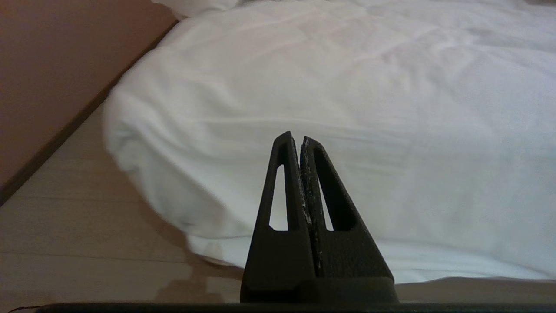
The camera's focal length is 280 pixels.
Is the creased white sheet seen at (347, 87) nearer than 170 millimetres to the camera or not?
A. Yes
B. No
B.
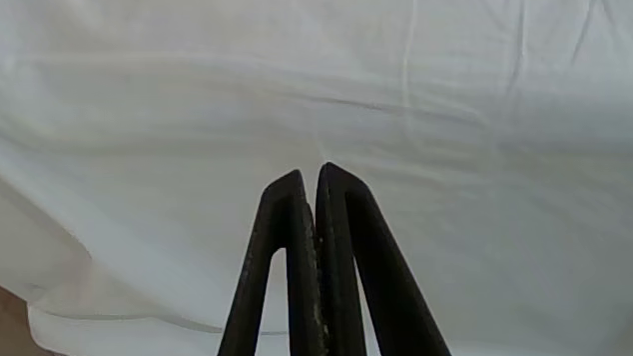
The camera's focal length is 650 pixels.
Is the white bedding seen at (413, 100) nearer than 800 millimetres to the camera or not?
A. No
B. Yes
B.
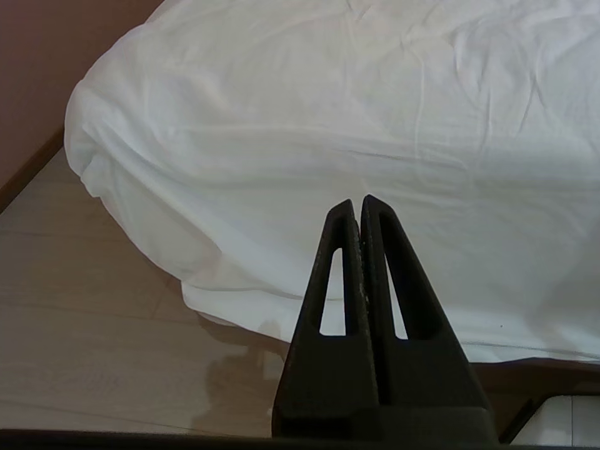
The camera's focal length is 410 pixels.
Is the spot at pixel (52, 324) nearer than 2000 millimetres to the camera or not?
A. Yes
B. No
A.
